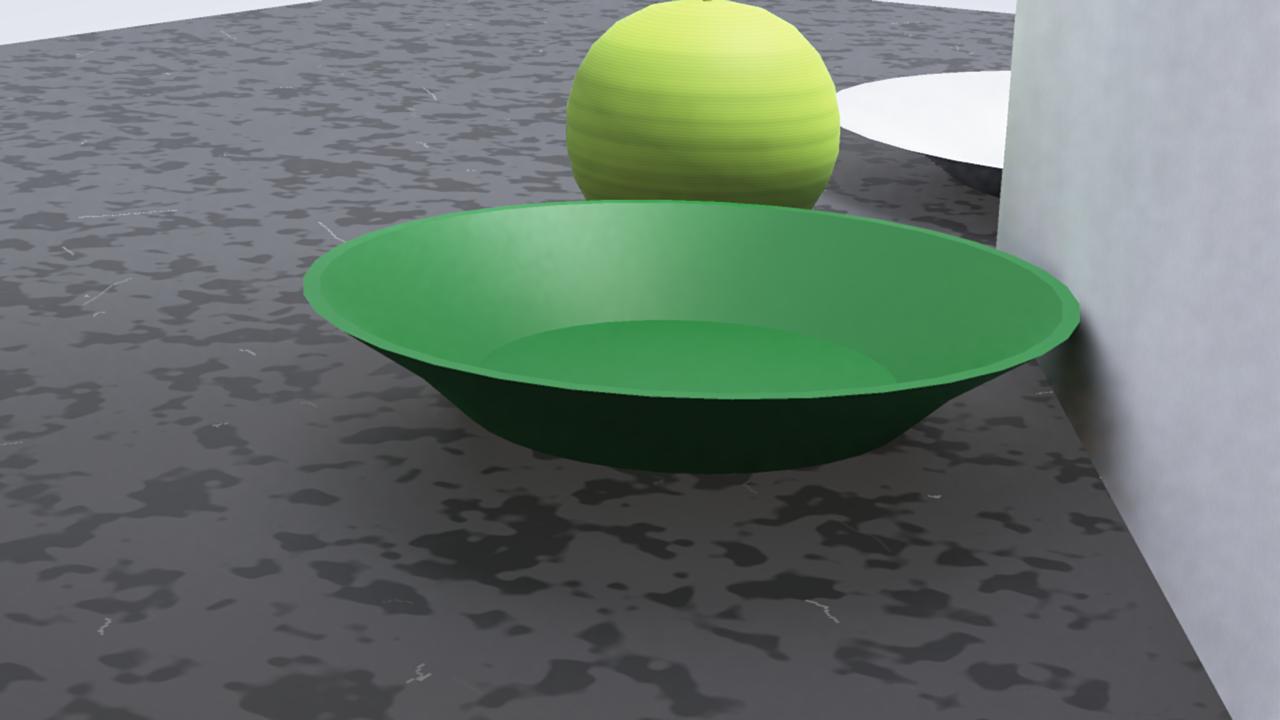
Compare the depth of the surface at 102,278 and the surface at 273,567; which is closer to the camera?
The surface at 273,567.
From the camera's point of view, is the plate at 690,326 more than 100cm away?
No.
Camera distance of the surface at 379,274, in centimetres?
39.4cm.
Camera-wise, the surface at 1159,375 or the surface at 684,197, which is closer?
The surface at 1159,375.
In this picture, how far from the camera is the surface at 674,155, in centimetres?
45.8cm.
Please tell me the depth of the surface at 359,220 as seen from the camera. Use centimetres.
51.7cm.
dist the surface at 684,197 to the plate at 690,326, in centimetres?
5.4cm.
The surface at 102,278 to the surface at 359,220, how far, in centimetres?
8.1cm.
